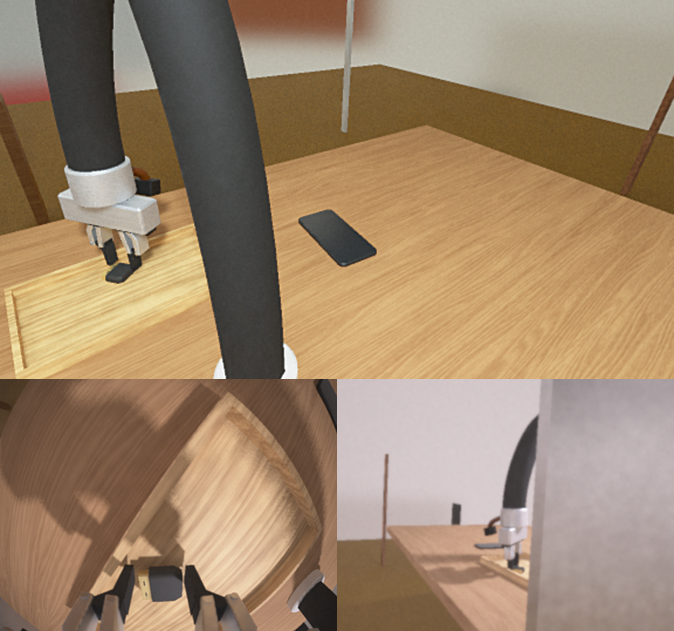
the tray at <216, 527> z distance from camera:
100 mm
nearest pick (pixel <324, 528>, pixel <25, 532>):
Pixel <25, 532>
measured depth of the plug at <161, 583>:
93 mm
